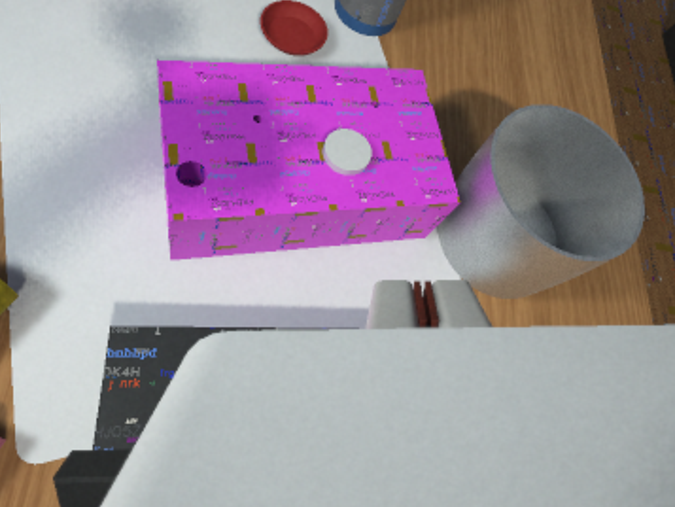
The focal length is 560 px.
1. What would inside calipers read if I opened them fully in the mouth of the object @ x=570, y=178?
Roughly 12 cm
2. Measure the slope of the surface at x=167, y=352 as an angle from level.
Roughly 0 deg
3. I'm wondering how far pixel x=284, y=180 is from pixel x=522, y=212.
Roughly 24 cm
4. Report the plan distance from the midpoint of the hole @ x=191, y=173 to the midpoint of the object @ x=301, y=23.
Roughly 21 cm
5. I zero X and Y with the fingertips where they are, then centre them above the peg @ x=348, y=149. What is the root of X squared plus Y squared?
Roughly 19 cm
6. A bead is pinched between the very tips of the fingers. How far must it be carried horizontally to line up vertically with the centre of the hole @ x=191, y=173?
Roughly 16 cm
